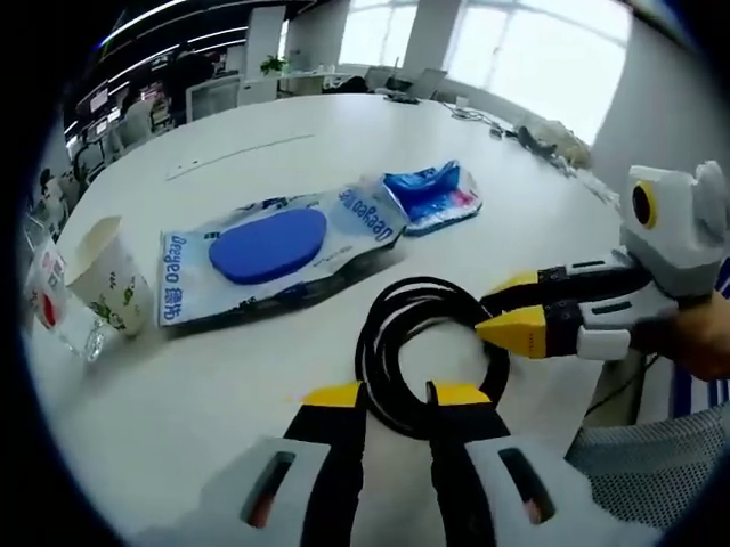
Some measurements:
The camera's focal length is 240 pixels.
Prompt: Which has more distance from the camera: the white table seen at (227, 137) or the blue disc seen at (269, 246)?
Response: The white table.

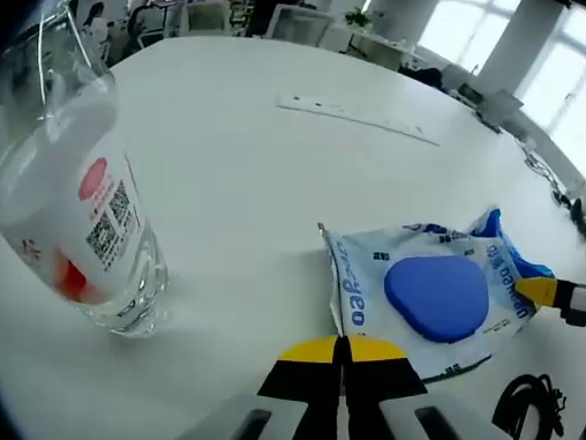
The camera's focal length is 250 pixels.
Prompt: Which has more distance from the camera: the spot at pixel (198, 326) or the spot at pixel (217, 194)?
Response: The spot at pixel (217, 194).

